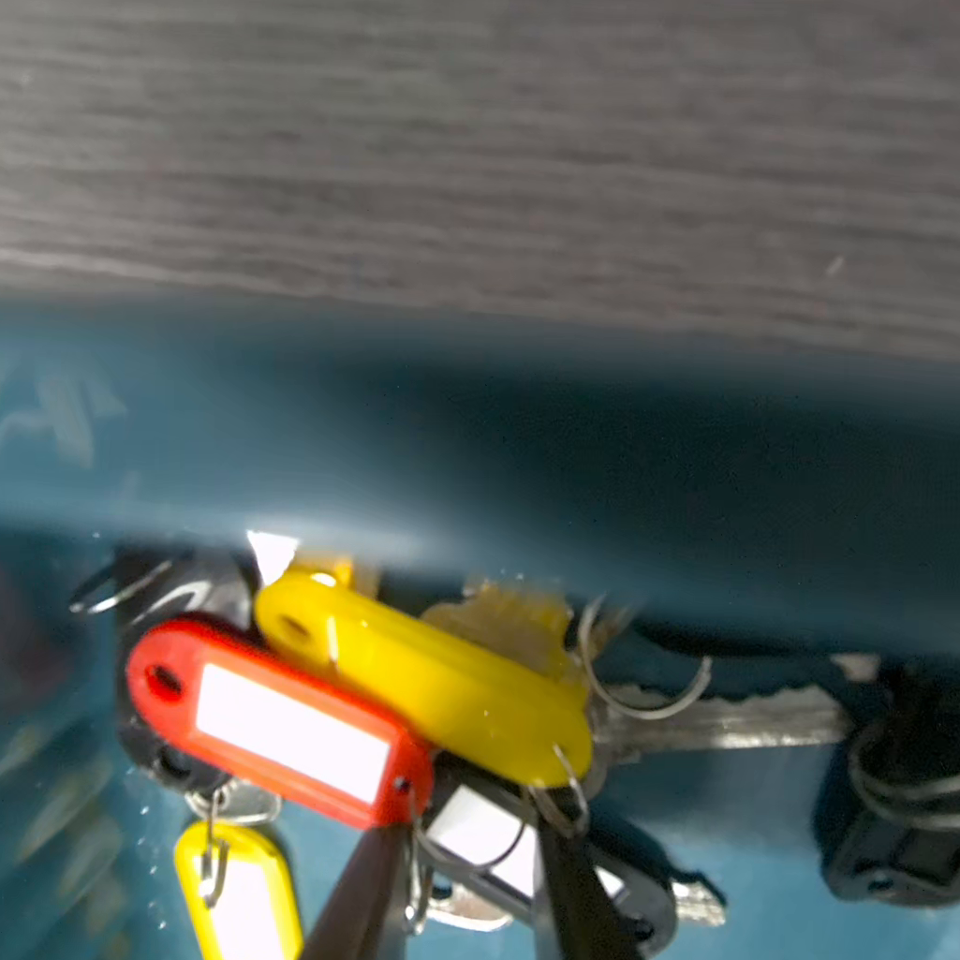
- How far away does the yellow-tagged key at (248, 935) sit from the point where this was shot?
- 0.114 metres
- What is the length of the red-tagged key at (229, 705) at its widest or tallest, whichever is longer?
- 0.045 metres
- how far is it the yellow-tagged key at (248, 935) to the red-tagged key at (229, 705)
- 0.057 metres
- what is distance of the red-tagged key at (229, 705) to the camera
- 0.085 metres
